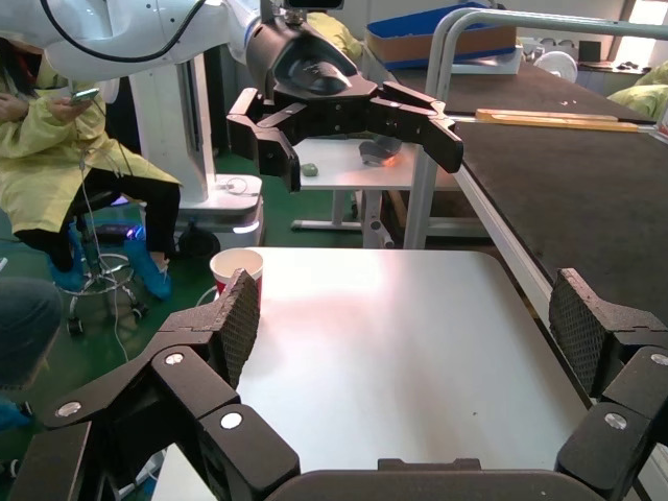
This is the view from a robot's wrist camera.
What's the distance from my viewpoint to the spot at [23, 403]? In m, please.
1.62 m
What is the distance between the spot at [411, 244] and the spot at [397, 445], measured point to point? In m, please.
0.76 m
Under 2 m from the camera, the spot at [442, 287]? (Y/N)
Y
i need the depth for the spot at [397, 445]
In m, please.
0.61 m
Which lies at the greater depth: the spot at [618, 315] or the spot at [411, 244]?
the spot at [411, 244]
Looking at this photo, what's the depth of the spot at [100, 301]? In m, please.
2.13 m
Let me know the depth of the spot at [199, 244]. In m, please.
2.50 m
what is distance between the spot at [100, 301] and the spot at [618, 315]
In m, please.
2.32 m
